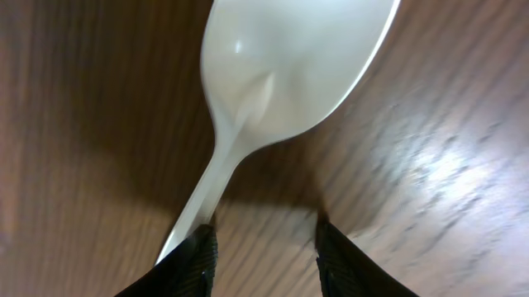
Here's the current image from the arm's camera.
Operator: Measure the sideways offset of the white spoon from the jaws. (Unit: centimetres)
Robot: 0.8cm right
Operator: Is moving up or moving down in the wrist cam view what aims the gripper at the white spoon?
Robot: Up
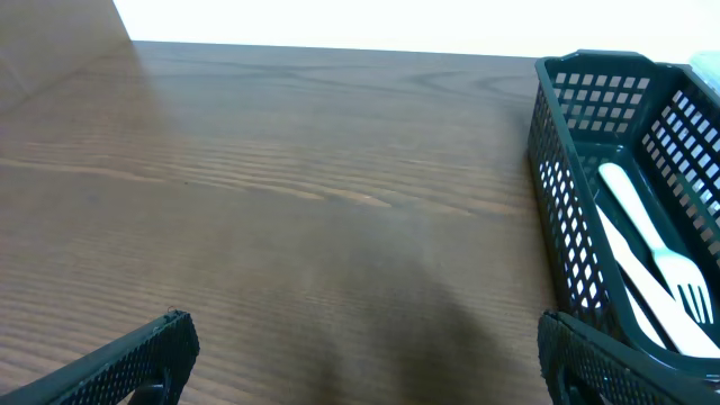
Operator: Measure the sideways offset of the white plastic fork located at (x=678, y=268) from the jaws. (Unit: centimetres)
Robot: 22.3cm right
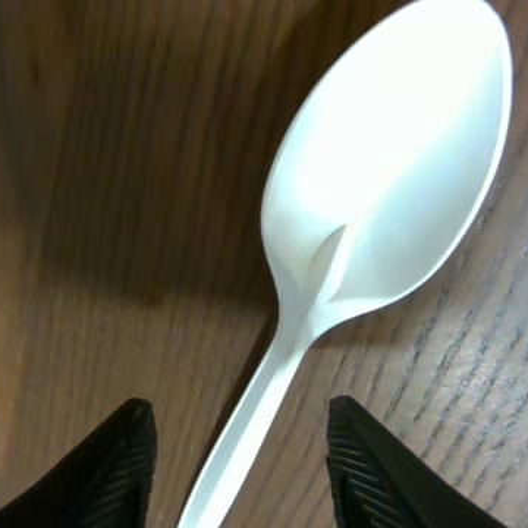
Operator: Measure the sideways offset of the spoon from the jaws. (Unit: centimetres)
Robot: 3.0cm right
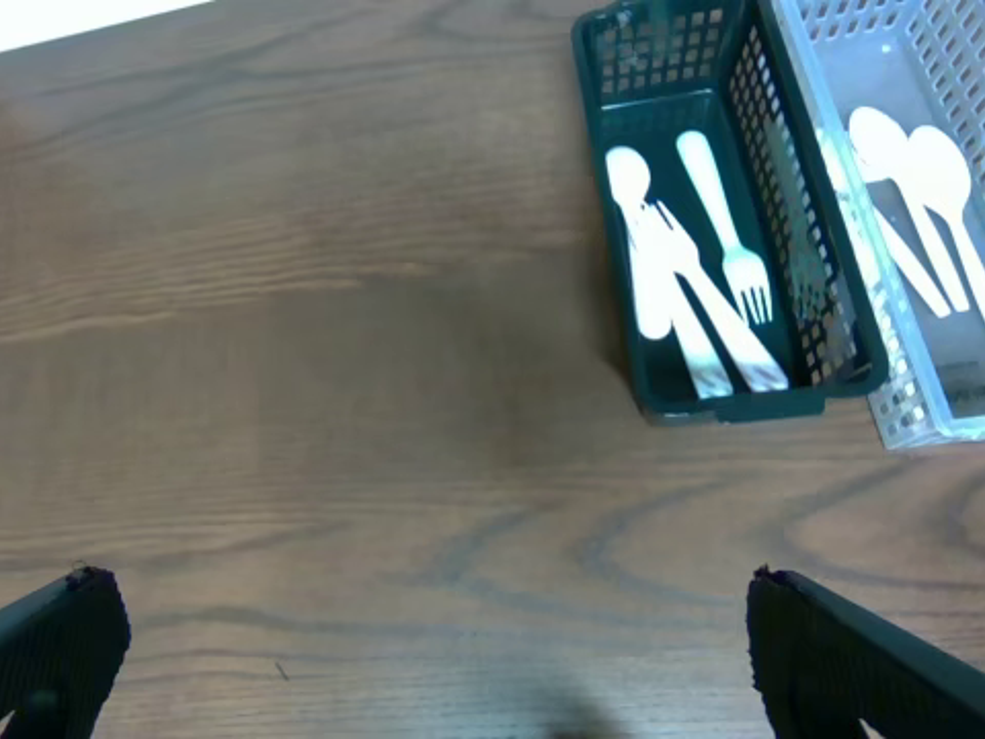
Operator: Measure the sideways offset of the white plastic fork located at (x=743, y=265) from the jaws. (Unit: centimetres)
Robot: 21.5cm right
